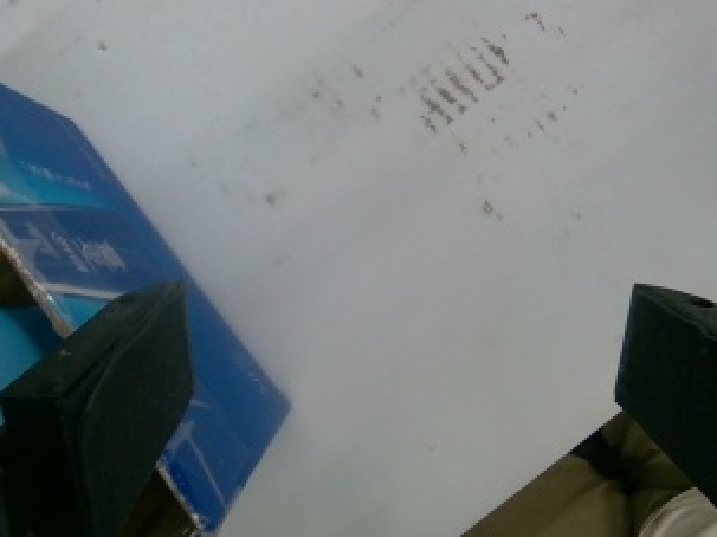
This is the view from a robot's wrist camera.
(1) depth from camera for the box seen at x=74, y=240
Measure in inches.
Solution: 8.9 inches
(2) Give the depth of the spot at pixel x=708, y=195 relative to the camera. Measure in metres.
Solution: 0.344 metres
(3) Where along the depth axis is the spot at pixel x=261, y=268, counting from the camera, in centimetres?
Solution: 34.5 centimetres
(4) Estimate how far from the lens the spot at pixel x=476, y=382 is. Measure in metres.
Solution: 0.346 metres
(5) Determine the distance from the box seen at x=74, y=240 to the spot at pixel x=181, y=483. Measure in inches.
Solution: 4.7 inches
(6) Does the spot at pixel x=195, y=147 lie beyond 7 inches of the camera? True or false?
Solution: true
